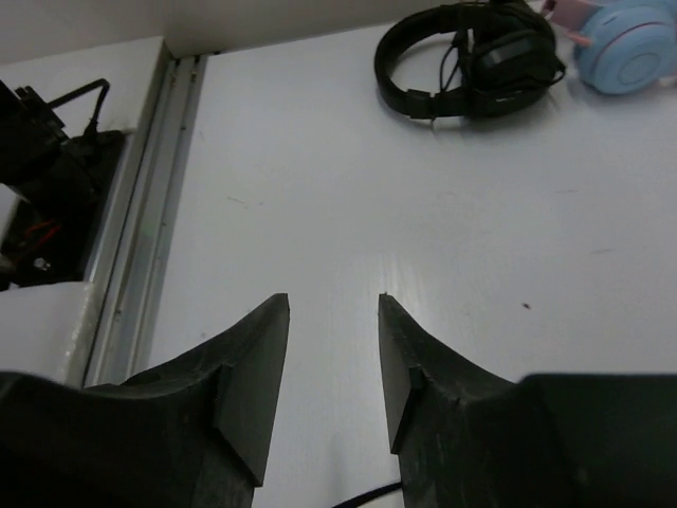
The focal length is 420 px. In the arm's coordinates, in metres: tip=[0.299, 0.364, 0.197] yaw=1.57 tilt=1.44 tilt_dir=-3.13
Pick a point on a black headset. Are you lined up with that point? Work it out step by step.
Black headset: pixel (511, 66)
Going straight down, the gripper lands at: (364, 410)
Gap right in the picture ~ 0.143 m
Gap up in the picture ~ 0.280 m
Picture right, in the arm's axes = (cos(yaw), sin(yaw)) = (cos(1.57), sin(1.57)) = (0.001, 1.000)
Picture up, in the arm's axes = (-sin(yaw), cos(yaw)) = (-1.000, 0.001)
Move = gap right * picture right + gap up * picture up = 0.143 * (0.001, 1.000) + 0.280 * (-1.000, 0.001) = (-0.280, 0.143) m
Target = tip + move = (0.299, 0.364) + (-0.280, 0.143) = (0.019, 0.507) m
Length of the move = sqrt((-0.280)**2 + 0.143**2) = 0.314 m
Lined up (within 0.02 m)? 0.314 >= 0.02, so no
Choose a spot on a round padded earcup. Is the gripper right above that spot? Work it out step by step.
Round padded earcup: pixel (630, 53)
Going straight down, the gripper lands at: (364, 410)
Gap right in the picture ~ 0.249 m
Gap up in the picture ~ 0.286 m
Picture right, in the arm's axes = (cos(yaw), sin(yaw)) = (cos(1.57), sin(1.57)) = (0.001, 1.000)
Picture up, in the arm's axes = (-sin(yaw), cos(yaw)) = (-1.000, 0.001)
Move = gap right * picture right + gap up * picture up = 0.249 * (0.001, 1.000) + 0.286 * (-1.000, 0.001) = (-0.286, 0.249) m
Target = tip + move = (0.299, 0.364) + (-0.286, 0.249) = (0.013, 0.613) m
Length of the move = sqrt((-0.286)**2 + 0.249**2) = 0.379 m
Lined up (within 0.02 m)? 0.379 >= 0.02, so no
